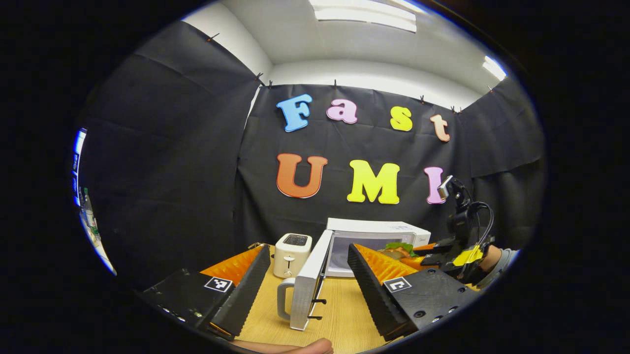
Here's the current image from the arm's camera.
Q1. Quick one: depth of the spot at pixel [249, 93]?
A1. 900 mm

Q2. Quick one: depth of the spot at pixel [304, 141]?
A2. 993 mm

Q3. How far is the spot at pixel [234, 268] from where the picture was taken?
A3. 90 mm

Q4. Let me check the distance from the spot at pixel [338, 150] to the spot at pixel [289, 135].
A4. 347 mm

Q5. From this vantage point, how far off is the spot at pixel [338, 150]?
A5. 976 mm

